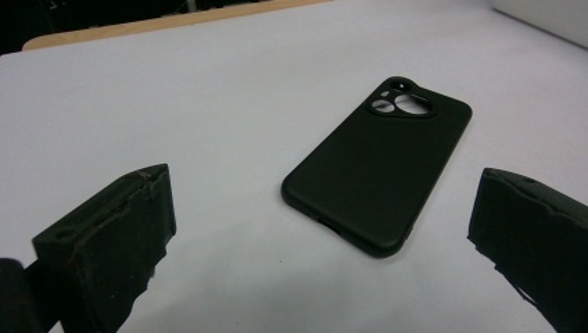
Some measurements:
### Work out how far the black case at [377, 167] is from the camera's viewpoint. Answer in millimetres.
Roughly 194 mm.

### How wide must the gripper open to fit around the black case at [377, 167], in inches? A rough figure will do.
Roughly 3 in.

